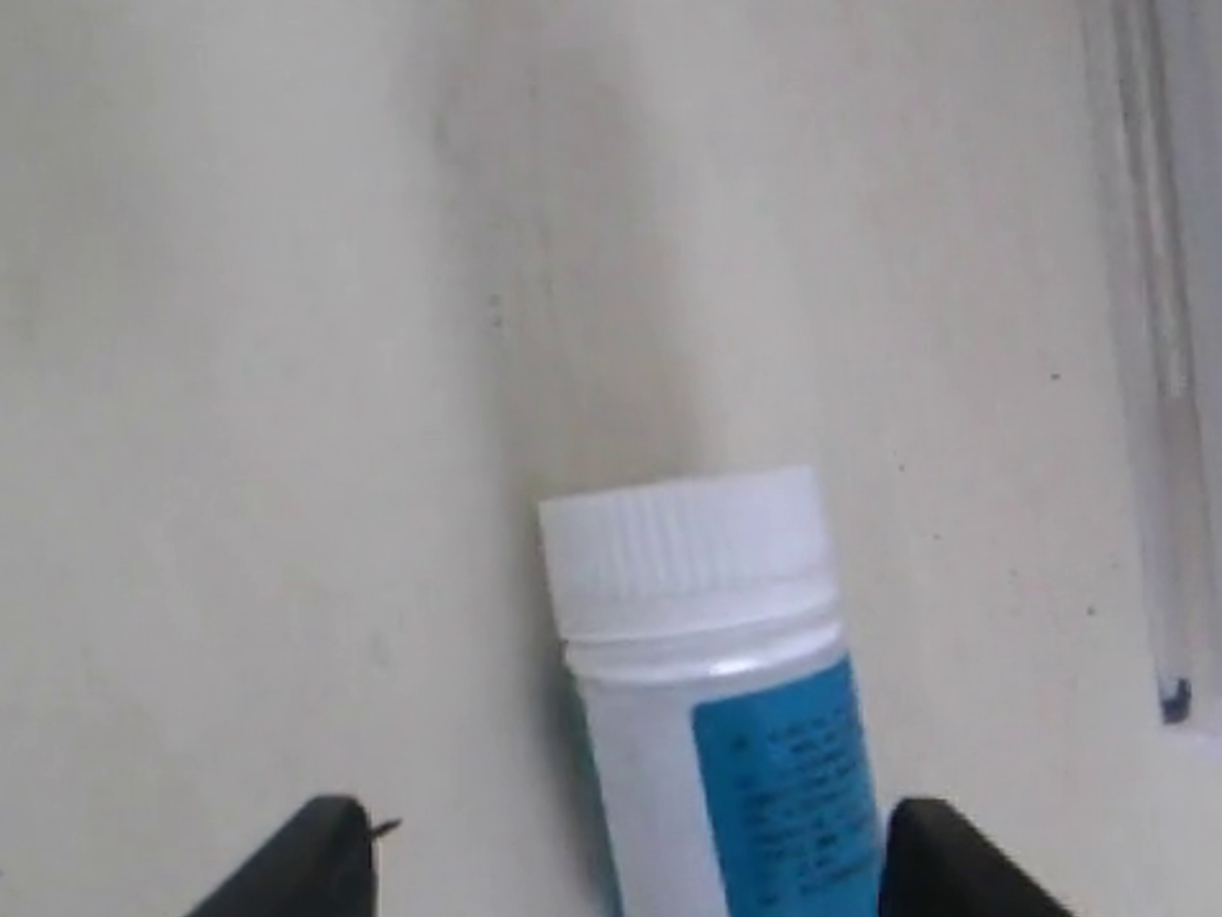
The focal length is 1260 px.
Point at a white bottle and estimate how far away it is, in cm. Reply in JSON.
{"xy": [692, 587], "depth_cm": 15.3}
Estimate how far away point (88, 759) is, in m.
0.147
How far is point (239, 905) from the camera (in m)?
0.093
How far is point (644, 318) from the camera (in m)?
0.191
